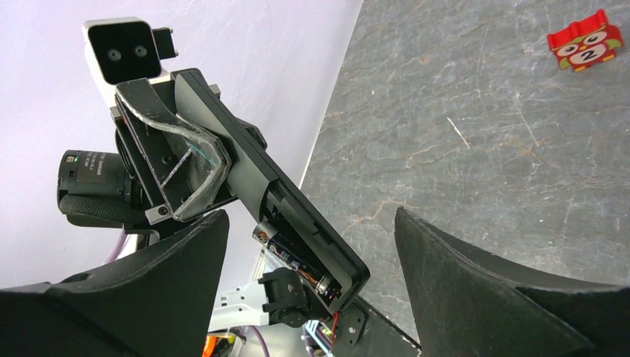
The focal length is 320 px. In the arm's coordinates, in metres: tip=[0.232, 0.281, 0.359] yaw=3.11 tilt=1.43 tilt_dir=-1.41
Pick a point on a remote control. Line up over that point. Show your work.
Remote control: pixel (297, 204)
Spot straight below the gripper: (310, 216)
Error right in the picture ≈ 0.008 m, ignoring height (the point only appears left of the landing spot because of the viewpoint)
Error up in the picture ≈ 0.000 m
Picture right, in the arm's axes = (cos(yaw), sin(yaw)) = (cos(3.11), sin(3.11)) = (-1.000, 0.032)
Picture up, in the arm's axes = (-sin(yaw), cos(yaw)) = (-0.032, -1.000)
Move = error right · picture right + error up · picture up = 0.008 · (-1.000, 0.032) + 0.000 · (-0.032, -1.000) = (-0.008, 0.000) m
Target = tip + move = (0.232, 0.281) + (-0.008, 0.000) = (0.224, 0.281) m
Distance to move = √((-0.008)² + 0.000²) = 0.008 m
Lined up to begin with (within 0.02 m)? 0.008 < 0.02, so yes
